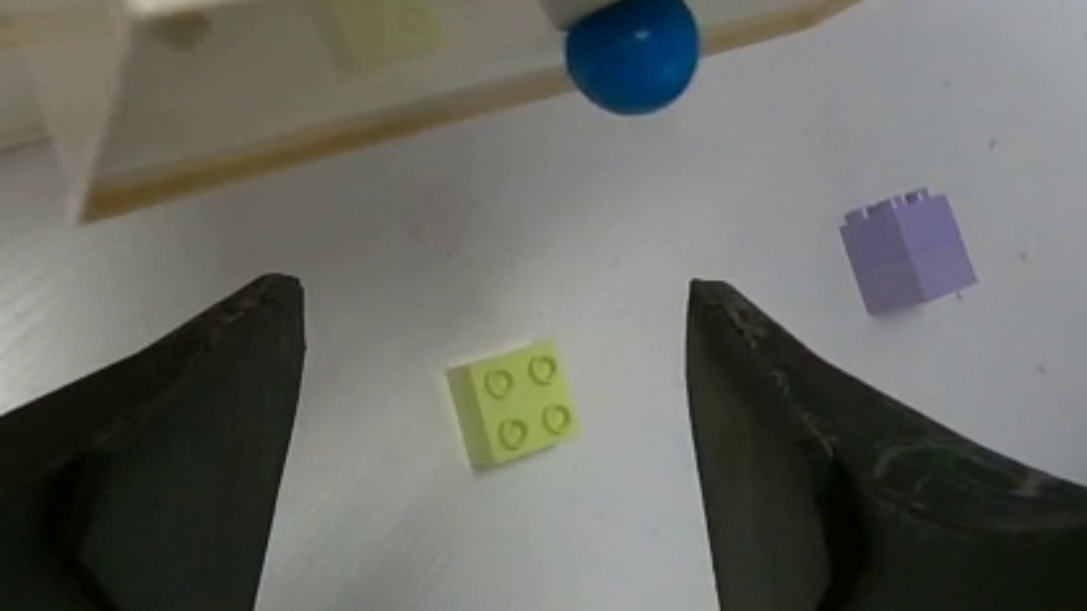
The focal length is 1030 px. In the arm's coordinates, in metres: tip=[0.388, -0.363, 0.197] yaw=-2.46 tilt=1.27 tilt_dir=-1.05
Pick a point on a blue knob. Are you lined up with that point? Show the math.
Blue knob: pixel (633, 50)
Spot straight below the gripper: (233, 425)
Error right in the image ≈ 0.006 m
Error up in the image ≈ 0.028 m
Image right, in the arm's axes = (cos(yaw), sin(yaw)) = (cos(-2.46), sin(-2.46)) = (-0.777, -0.630)
Image up, in the arm's axes = (-sin(yaw), cos(yaw)) = (0.630, -0.777)
Move = error right × image right + error up × image up = 0.006 × (-0.777, -0.630) + 0.028 × (0.630, -0.777) = (0.013, -0.026) m
Goal = tip + move = (0.388, -0.363) + (0.013, -0.026) = (0.401, -0.389) m
Length of the move = √(0.013² + (-0.026)²) = 0.029 m
Lined up (within 0.02 m)? 0.029 ≥ 0.02, so no
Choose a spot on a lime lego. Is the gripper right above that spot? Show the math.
Lime lego: pixel (526, 401)
Spot straight below the gripper: (233, 425)
Error right in the image ≈ 0.086 m
Error up in the image ≈ 0.010 m
Image right, in the arm's axes = (cos(yaw), sin(yaw)) = (cos(-2.46), sin(-2.46)) = (-0.777, -0.630)
Image up, in the arm's axes = (-sin(yaw), cos(yaw)) = (0.630, -0.777)
Move = error right × image right + error up × image up = 0.086 × (-0.777, -0.630) + 0.010 × (0.630, -0.777) = (-0.061, -0.062) m
Goal = tip + move = (0.388, -0.363) + (-0.061, -0.062) = (0.327, -0.425) m
Length of the move = √((-0.061)² + (-0.062)²) = 0.087 m
Lined up (within 0.02 m)? 0.087 ≥ 0.02, so no
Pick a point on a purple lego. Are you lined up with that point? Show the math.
Purple lego: pixel (908, 253)
Spot straight below the gripper: (233, 425)
Error right in the image ≈ 0.246 m
Error up in the image ≈ 0.076 m
Image right, in the arm's axes = (cos(yaw), sin(yaw)) = (cos(-2.46), sin(-2.46)) = (-0.777, -0.630)
Image up, in the arm's axes = (-sin(yaw), cos(yaw)) = (0.630, -0.777)
Move = error right × image right + error up × image up = 0.246 × (-0.777, -0.630) + 0.076 × (0.630, -0.777) = (-0.143, -0.214) m
Goal = tip + move = (0.388, -0.363) + (-0.143, -0.214) = (0.245, -0.577) m
Length of the move = √((-0.143)² + (-0.214)²) = 0.257 m
Lined up (within 0.02 m)? 0.257 ≥ 0.02, so no
